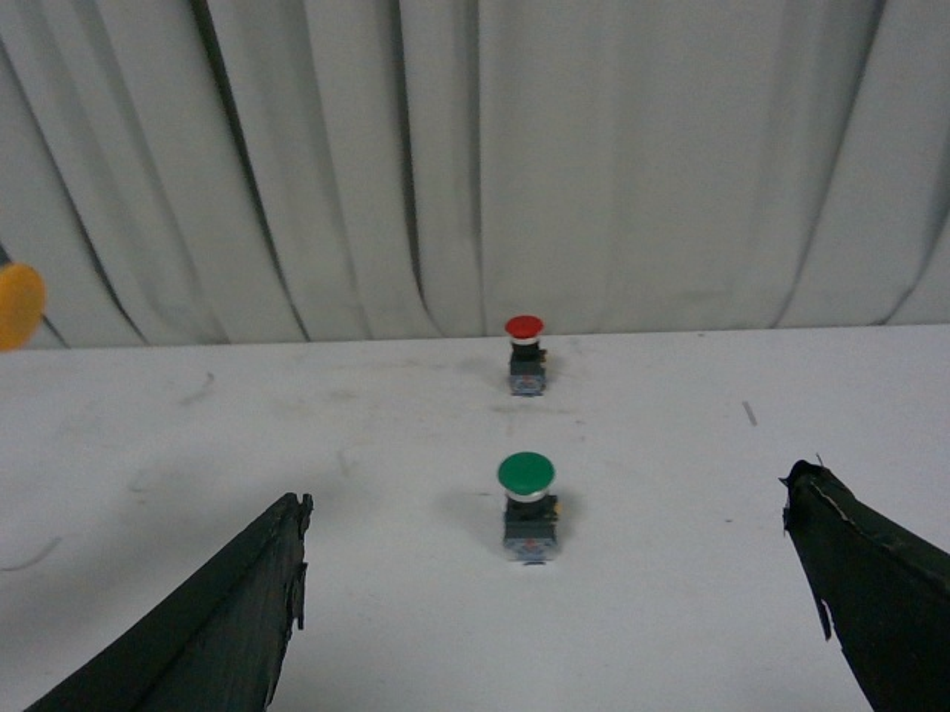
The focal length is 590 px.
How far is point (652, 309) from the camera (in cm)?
67.2
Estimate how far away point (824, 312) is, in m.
0.649
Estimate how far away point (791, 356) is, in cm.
61.7
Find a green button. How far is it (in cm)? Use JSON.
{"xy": [526, 473], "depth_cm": 39.6}
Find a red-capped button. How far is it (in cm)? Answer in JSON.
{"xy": [523, 327], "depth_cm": 58.0}
